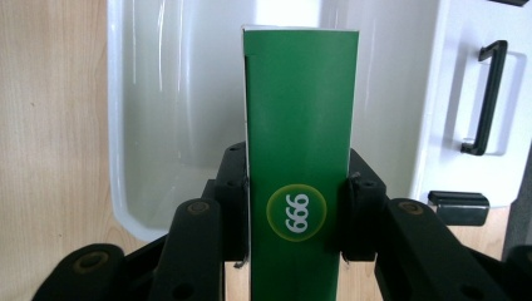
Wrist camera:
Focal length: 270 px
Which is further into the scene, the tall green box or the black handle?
the black handle
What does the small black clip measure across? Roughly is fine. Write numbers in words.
three centimetres
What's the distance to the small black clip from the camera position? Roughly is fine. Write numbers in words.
twenty-eight centimetres
